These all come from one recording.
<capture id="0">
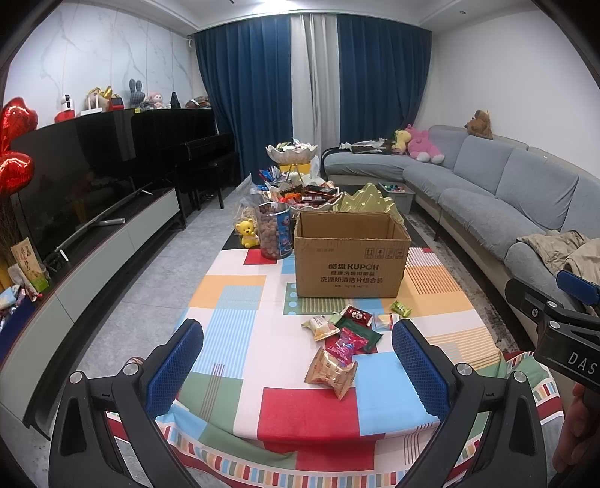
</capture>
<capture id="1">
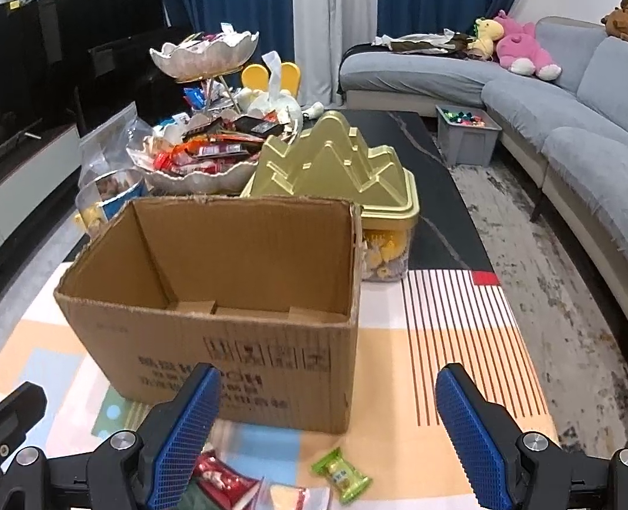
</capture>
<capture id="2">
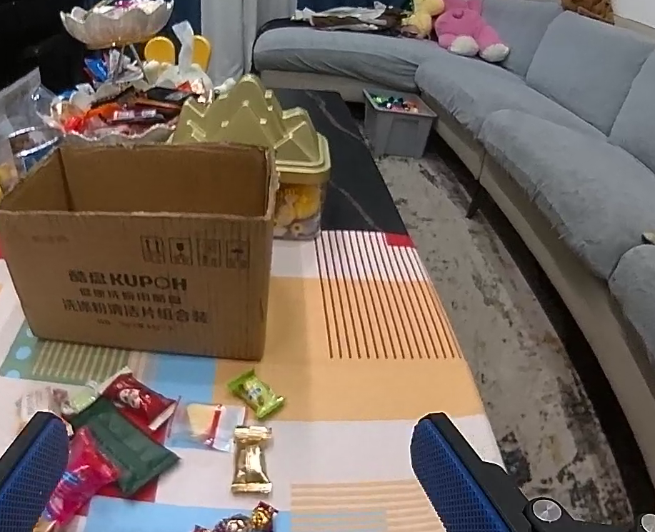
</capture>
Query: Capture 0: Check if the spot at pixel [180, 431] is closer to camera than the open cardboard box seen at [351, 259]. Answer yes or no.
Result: Yes
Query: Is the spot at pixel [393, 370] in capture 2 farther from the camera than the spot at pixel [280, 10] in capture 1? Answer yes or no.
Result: No
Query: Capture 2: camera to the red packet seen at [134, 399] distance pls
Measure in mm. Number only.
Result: 322
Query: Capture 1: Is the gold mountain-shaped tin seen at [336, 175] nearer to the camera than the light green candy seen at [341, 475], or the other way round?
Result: light green candy
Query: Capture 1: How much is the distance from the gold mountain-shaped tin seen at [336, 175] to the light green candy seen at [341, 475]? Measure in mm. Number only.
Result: 295
